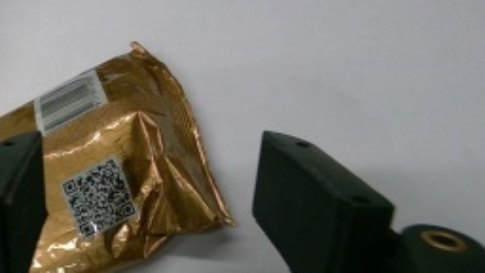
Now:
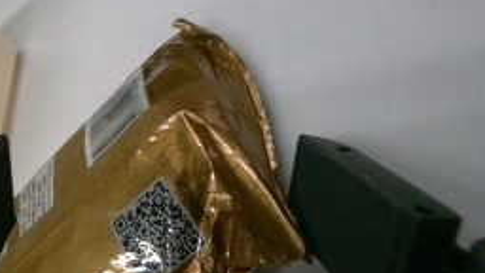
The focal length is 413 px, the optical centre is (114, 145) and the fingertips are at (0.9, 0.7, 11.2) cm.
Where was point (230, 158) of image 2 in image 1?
[167, 153]
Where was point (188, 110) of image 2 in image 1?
[144, 112]
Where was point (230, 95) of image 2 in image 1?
[171, 109]
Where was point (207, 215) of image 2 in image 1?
[141, 192]
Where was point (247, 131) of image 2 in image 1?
[183, 135]
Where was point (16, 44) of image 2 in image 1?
out of view
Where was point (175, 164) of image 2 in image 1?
[126, 149]
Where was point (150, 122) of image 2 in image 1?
[109, 113]
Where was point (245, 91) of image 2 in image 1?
[182, 109]
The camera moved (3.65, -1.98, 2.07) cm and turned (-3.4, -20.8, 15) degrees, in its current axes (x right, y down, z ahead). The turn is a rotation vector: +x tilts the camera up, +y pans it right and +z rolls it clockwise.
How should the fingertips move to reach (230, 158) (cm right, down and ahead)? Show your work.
Same point in image 1: (167, 153)
Lens distortion: small
Corrected for the turn = (167, 153) rotated by (3.4, 20.8, -15) degrees = (330, 91)
Shift in x = 330 − 230 = 100 px
Pixels from centre = 330 − 114 = 216 px
Depth = (focal length × move right − pixels from centre × move ahead) / shift = (413 × 3.65 − 216 × 2.07) / 100 = (1507.45 − 447.12) / 100 = 1060.33 / 100 = 10.6 cm
Right of the camera = (x − centre x) × depth / focal length = (230 − 114) × 10.6 / 413 = 3.0 cm
Down from the camera = (y − centre y) × depth / focal length = (158 − 145) × 10.6 / 413 = 0.3 cm
From the fingertips = (right, down, depth) − fingertips = (3.0, 0.3, 10.6) − (0.9, 0.7, 11.2) = (2.1, -0.4, -0.6) cm
Between the fingers? maybe
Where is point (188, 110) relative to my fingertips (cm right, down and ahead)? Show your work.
Same point in image 1: (144, 112)
Lens distortion: small
Corrected for the turn = (144, 112) rotated by (3.4, 20.8, -15) degrees = (291, 54)
Shift in x = 291 − 188 = 103 px
Pixels from centre = 291 − 114 = 177 px
Depth = (focal length × move right − pixels from centre × move ahead) / shift = (413 × 3.65 − 177 × 2.07) / 103 = (1507.45 − 366.39) / 103 = 1141.06 / 103 = 11.1 cm
Right of the camera = (x − centre x) × depth / focal length = (188 − 114) × 11.1 / 413 = 2.0 cm
Down from the camera = (y − centre y) × depth / focal length = (110 − 145) × 11.1 / 413 = -0.9 cm
From the fingertips = (right, down, depth) − fingertips = (2.0, -0.9, 11.1) − (0.9, 0.7, 11.2) = (1.1, -1.6, -0.1) cm
Between the fingers? maybe
